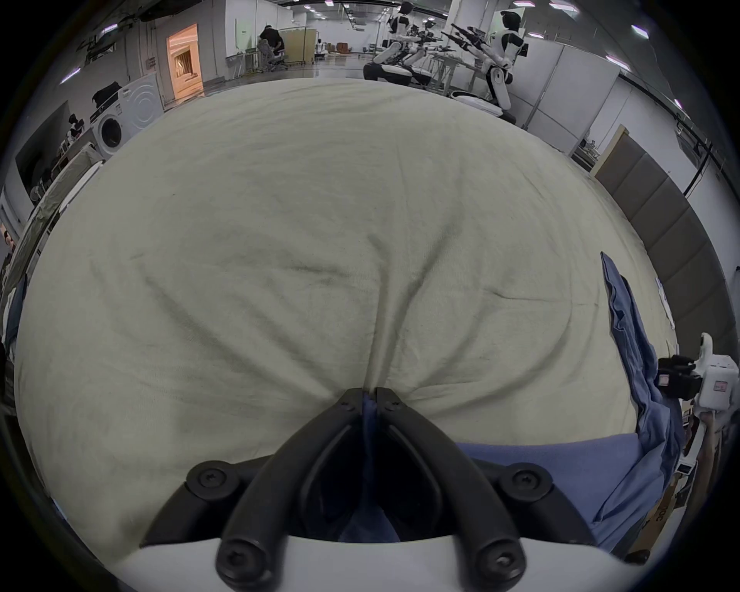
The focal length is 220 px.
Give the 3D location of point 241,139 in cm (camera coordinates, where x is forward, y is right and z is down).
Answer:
(18.5, -15.2, -18.7)

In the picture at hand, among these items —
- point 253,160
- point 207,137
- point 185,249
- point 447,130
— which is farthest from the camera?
point 447,130

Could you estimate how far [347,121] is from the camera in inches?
8.88

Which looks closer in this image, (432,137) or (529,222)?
(529,222)

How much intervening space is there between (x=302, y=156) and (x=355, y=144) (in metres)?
0.060

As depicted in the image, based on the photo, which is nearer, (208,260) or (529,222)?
(208,260)

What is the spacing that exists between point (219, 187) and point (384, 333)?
6.88 inches

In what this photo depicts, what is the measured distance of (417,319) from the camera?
0.396 feet

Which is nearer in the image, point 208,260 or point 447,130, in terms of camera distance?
point 208,260

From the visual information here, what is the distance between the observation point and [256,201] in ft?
0.441

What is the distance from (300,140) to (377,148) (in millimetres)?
83

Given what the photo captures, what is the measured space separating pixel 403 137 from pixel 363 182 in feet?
0.417

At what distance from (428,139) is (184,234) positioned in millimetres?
283

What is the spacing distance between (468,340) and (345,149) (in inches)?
7.81

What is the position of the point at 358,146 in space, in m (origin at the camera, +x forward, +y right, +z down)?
(0.188, -0.012, -0.153)

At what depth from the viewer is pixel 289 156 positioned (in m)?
0.167

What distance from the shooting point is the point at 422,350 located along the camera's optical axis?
117mm

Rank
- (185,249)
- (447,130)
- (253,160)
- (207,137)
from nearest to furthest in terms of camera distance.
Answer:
(185,249), (253,160), (207,137), (447,130)

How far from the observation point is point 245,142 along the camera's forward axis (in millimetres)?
181

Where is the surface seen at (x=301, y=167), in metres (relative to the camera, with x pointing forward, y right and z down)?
(0.158, -0.058, -0.109)

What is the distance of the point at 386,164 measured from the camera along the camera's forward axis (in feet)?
0.573

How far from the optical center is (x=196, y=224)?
119mm

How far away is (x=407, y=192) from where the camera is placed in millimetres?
157
